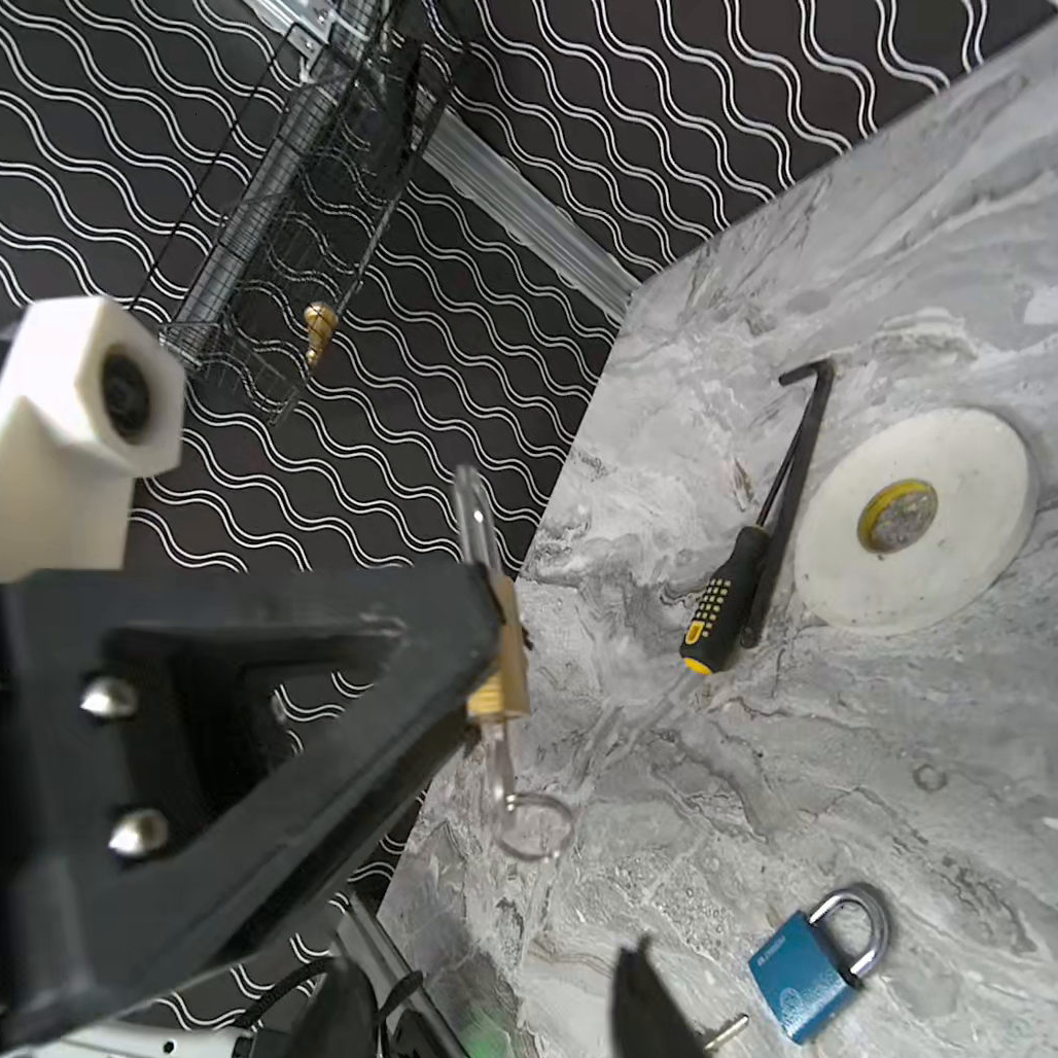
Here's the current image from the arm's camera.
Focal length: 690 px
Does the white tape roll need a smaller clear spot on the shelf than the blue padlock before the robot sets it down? no
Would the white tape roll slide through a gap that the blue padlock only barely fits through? no
